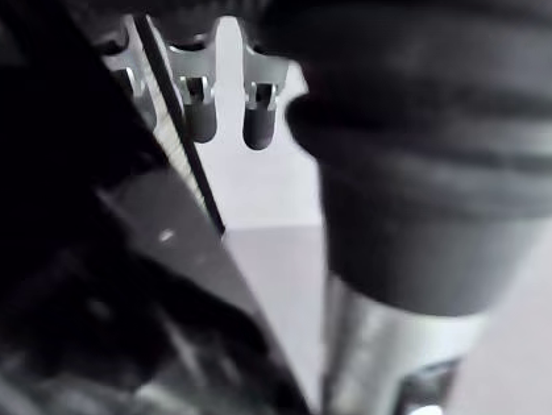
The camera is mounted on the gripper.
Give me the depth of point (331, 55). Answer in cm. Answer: 5.2 cm
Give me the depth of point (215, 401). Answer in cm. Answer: 6.3 cm
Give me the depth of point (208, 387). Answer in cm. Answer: 6.3 cm
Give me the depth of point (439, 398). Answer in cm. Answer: 7.7 cm
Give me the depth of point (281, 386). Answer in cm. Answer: 7.9 cm
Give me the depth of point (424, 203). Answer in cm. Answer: 5.5 cm
